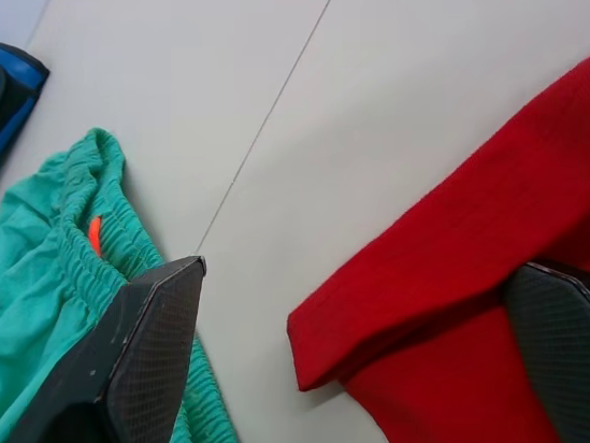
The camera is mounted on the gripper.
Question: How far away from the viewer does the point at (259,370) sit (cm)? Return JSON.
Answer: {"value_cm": 13.3}

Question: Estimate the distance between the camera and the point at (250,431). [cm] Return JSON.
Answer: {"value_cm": 12.7}

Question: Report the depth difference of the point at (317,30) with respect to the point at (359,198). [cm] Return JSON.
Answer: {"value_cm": 3.6}

